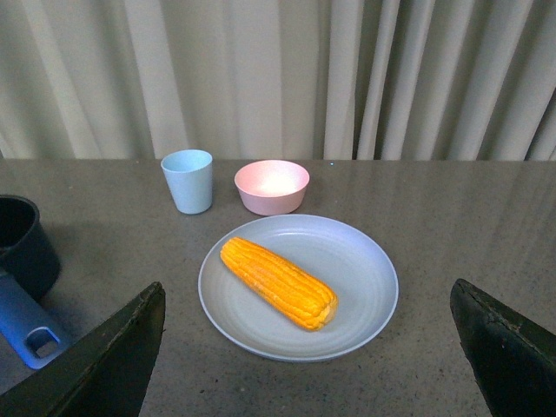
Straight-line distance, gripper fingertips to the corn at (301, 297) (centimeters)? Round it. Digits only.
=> 26
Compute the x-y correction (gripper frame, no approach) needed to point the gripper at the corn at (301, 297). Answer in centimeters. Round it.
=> 2 right and 18 down
